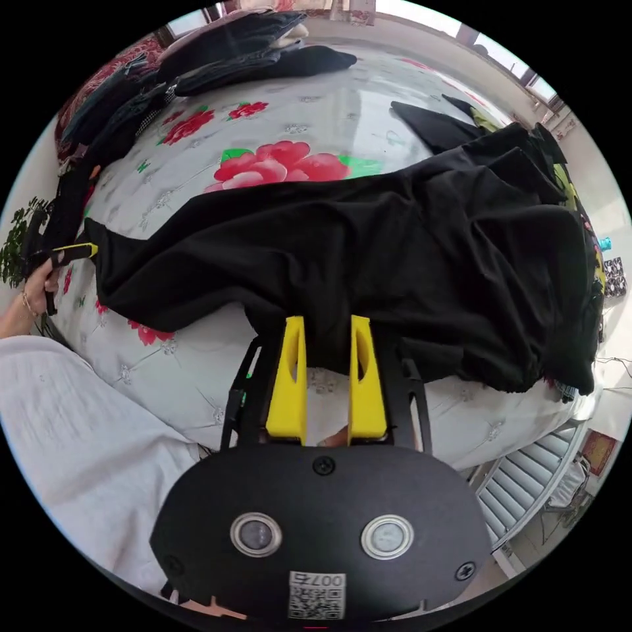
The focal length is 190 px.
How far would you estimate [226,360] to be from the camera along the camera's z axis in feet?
0.693

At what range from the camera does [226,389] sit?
0.211 m

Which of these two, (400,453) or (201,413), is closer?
(400,453)

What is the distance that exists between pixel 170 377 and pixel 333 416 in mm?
235

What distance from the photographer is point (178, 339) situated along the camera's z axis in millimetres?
214

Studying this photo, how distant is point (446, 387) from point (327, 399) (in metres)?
0.173

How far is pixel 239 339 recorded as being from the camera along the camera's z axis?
8.29 inches

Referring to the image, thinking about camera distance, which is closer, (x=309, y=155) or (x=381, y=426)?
(x=381, y=426)

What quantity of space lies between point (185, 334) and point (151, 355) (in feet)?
0.272

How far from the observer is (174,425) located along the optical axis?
0.214m

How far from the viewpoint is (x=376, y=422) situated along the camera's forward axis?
2.40 inches

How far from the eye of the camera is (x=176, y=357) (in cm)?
21.4

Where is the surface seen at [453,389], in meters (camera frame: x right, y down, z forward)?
(0.203, 0.098, 0.217)

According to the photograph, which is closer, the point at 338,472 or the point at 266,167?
the point at 338,472

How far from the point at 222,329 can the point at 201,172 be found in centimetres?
30.3

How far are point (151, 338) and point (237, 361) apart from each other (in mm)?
158

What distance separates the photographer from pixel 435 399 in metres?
0.217

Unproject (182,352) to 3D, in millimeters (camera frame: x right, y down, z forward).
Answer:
(-182, 41, 214)

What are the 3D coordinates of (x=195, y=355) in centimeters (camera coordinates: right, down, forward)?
(-15.9, 4.3, 21.3)

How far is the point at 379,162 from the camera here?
0.225m

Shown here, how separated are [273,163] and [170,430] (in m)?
0.454
